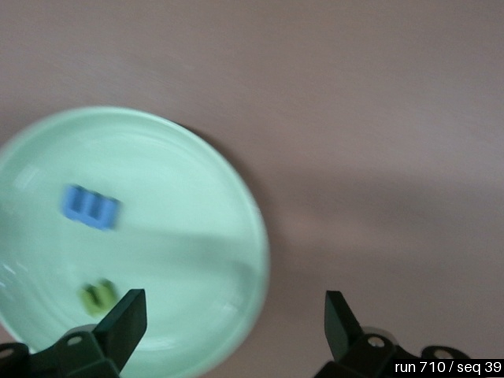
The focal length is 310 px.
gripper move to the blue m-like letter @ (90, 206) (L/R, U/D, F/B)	left 0.106 metres, up 0.048 metres, forward 0.054 metres
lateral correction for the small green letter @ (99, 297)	left 0.108 metres
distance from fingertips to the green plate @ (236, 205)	0.069 metres
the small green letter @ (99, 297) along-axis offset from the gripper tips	0.064 metres
